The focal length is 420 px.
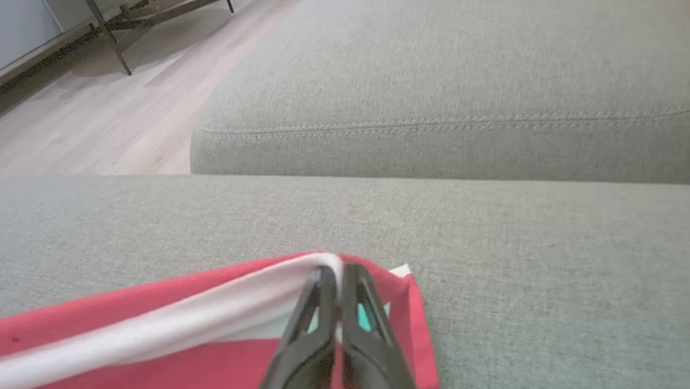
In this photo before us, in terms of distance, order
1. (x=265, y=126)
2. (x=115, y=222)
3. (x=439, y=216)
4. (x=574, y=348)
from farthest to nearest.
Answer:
(x=265, y=126), (x=115, y=222), (x=439, y=216), (x=574, y=348)

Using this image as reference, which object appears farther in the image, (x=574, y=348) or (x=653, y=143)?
(x=653, y=143)

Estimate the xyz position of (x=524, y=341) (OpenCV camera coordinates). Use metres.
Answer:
(0.067, 0.055, 0.153)

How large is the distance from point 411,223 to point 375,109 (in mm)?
208

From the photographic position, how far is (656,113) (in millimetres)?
336

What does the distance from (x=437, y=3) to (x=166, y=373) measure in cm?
49.5

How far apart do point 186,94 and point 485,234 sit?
154.7 centimetres

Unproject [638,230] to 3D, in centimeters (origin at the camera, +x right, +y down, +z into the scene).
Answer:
(13.4, 1.7, 19.4)

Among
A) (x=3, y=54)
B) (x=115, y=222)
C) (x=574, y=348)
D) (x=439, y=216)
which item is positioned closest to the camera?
(x=574, y=348)

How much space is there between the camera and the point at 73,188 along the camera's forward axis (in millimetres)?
365

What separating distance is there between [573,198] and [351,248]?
0.393ft

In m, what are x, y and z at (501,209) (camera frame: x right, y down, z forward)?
(0.083, 0.008, 0.228)

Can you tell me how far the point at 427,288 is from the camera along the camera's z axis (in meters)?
0.18

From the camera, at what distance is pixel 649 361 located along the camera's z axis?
138 mm

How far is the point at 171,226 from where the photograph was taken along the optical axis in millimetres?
274

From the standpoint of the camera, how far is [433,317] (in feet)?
0.56

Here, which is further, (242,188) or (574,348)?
(242,188)

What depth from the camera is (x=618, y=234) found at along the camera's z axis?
194 mm

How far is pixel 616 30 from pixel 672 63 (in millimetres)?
62

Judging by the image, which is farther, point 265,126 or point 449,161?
point 265,126

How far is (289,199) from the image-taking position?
0.897ft

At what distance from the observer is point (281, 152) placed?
443mm

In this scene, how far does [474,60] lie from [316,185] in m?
0.22
